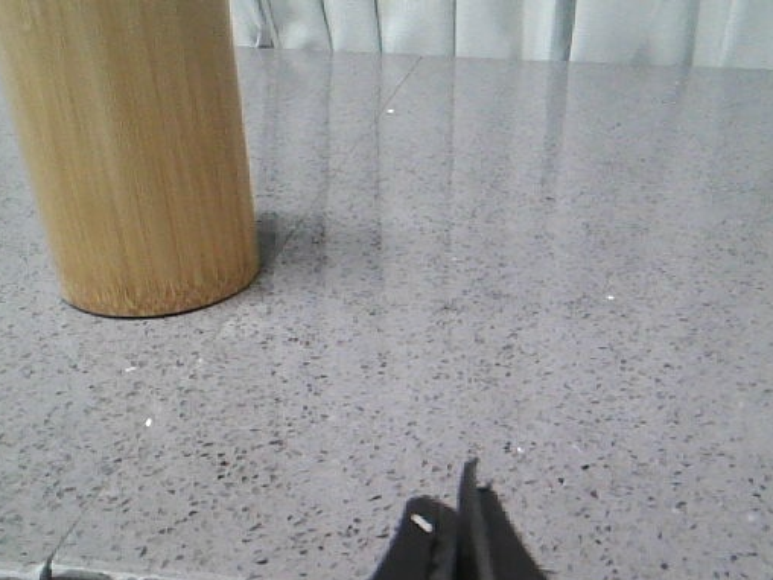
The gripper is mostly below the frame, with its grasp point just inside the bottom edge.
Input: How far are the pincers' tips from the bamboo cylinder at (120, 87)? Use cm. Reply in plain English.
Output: About 20.4 centimetres straight-line.
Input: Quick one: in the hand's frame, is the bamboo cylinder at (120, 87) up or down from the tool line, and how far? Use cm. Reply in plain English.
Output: The gripper should go 6.4 centimetres up.
